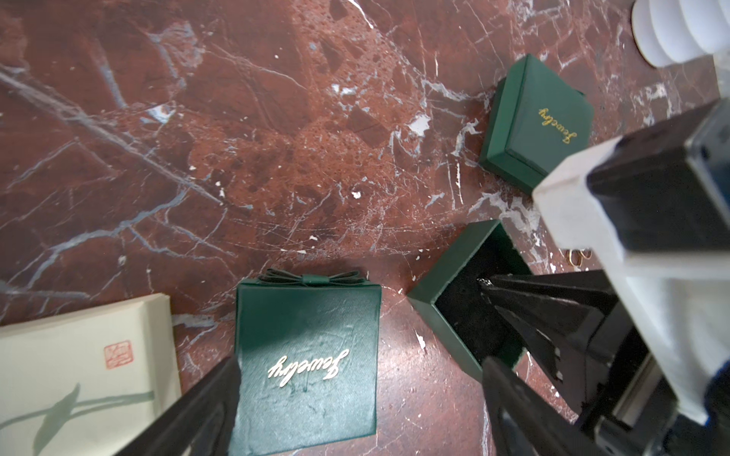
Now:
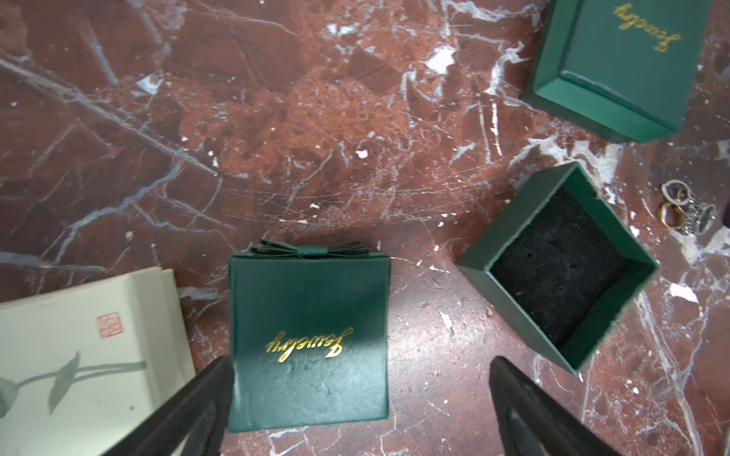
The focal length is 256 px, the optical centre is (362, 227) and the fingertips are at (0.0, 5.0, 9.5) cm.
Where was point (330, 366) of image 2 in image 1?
[327, 387]
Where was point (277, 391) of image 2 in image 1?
[277, 415]
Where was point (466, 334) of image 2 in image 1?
[436, 353]
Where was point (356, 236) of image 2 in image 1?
[349, 266]
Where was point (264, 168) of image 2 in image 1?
[268, 201]
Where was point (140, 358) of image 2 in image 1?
[149, 388]
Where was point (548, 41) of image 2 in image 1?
[496, 123]
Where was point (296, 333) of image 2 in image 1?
[297, 357]
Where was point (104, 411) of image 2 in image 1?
[101, 448]
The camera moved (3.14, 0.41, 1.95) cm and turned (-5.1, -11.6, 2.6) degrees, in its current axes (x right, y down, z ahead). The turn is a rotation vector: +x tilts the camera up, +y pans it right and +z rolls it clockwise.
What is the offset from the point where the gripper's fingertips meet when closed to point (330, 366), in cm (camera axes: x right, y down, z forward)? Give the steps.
Match in image 1: (327, 387)
Lens distortion: small
Corrected for the turn = (327, 387) rotated by (5.1, 11.6, -2.6) degrees = (386, 356)
Shift in x = 386 - 330 = 56 px
Pixels from centre = 386 - 362 = 24 px
Depth = (focal length · move right - pixels from centre · move ahead) / shift = (256 · 3.14 - 24 · 1.95) / 56 = (803.84 - 46.8) / 56 = 757.04 / 56 = 13.5 cm
Right of the camera ≈ -1.7 cm
Down from the camera ≈ 6.9 cm
Offset = (right, down, depth) - fingertips = (-1.7, 6.9, 13.5) - (0.0, 5.0, 9.5) = (-1.7, 1.9, 4.0) cm
Between the fingers? no
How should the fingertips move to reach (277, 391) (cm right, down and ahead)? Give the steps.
Match in image 1: (277, 415)
Lens distortion: small
Corrected for the turn = (277, 415) rotated by (5.1, 11.6, -2.6) degrees = (342, 378)
Shift in x = 342 - 277 = 65 px
Pixels from centre = 342 - 362 = -20 px
Depth = (focal length · move right - pixels from centre · move ahead) / shift = (256 · 3.14 - (-20) · 1.95) / 65 = (803.84 - (-39)) / 65 = 842.84 / 65 = 13.0 cm
Right of the camera ≈ -4.3 cm
Down from the camera ≈ 7.8 cm
Offset = (right, down, depth) - fingertips = (-4.3, 7.8, 13.0) - (0.0, 5.0, 9.5) = (-4.3, 2.8, 3.5) cm
Between the fingers? no
